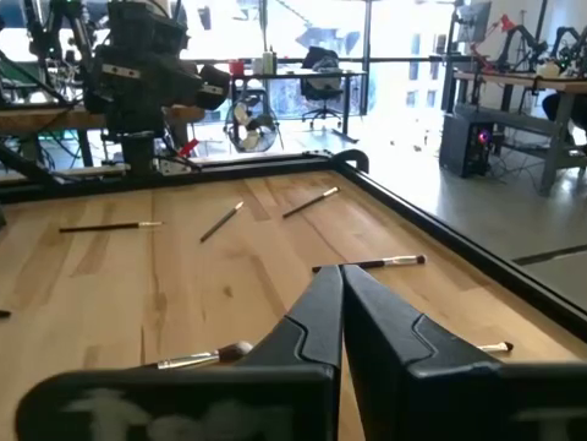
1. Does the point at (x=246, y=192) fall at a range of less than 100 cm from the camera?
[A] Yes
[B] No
[A] Yes
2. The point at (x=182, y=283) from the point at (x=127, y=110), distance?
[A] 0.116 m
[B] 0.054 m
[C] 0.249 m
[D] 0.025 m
[C] 0.249 m
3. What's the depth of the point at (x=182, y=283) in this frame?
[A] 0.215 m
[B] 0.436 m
[B] 0.436 m
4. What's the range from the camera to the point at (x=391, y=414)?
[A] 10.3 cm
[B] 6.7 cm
[B] 6.7 cm
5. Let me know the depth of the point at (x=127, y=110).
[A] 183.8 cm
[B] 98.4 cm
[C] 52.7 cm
[C] 52.7 cm
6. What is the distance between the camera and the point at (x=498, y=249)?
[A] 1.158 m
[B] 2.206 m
[B] 2.206 m
